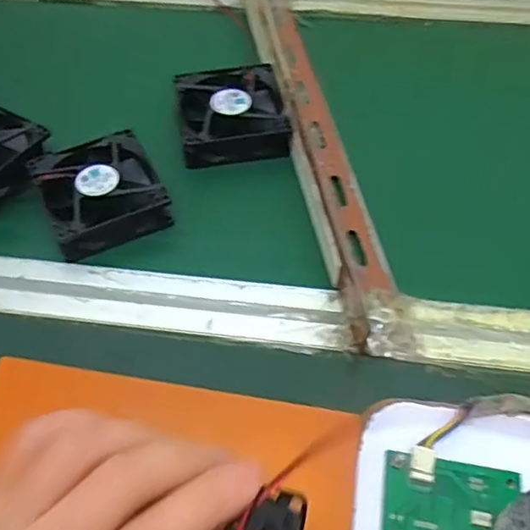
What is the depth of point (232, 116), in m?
0.444
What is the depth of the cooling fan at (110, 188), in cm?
42.2
